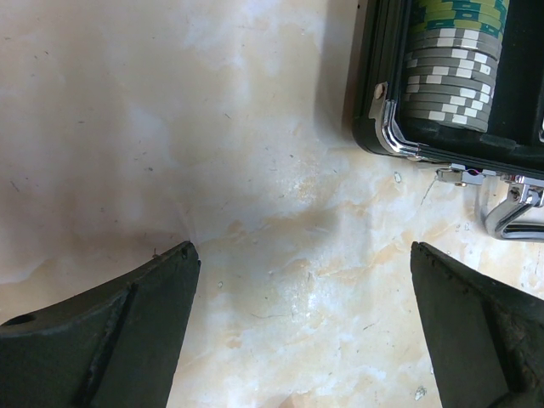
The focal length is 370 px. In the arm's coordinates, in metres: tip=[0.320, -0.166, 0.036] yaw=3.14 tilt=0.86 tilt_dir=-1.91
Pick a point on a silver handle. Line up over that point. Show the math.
Silver handle: at (526, 195)
Going straight down, the gripper lands at: (285, 242)
Error right in the picture: about 0.118 m
Error up in the picture: about 0.021 m
Picture right, in the arm's axes = (cos(yaw), sin(yaw)) = (cos(3.14), sin(3.14)) = (-1.000, 0.002)
Picture up, in the arm's axes = (-sin(yaw), cos(yaw)) = (-0.002, -1.000)
Move = error right * picture right + error up * picture up = 0.118 * (-1.000, 0.002) + 0.021 * (-0.002, -1.000) = (-0.118, -0.021) m
Target = tip + move = (0.320, -0.166) + (-0.118, -0.021) = (0.202, -0.187) m
Length of the move = sqrt((-0.118)^2 + (-0.021)^2) = 0.120 m
Already lined up (within 0.02 m)? 0.120 >= 0.02, so no
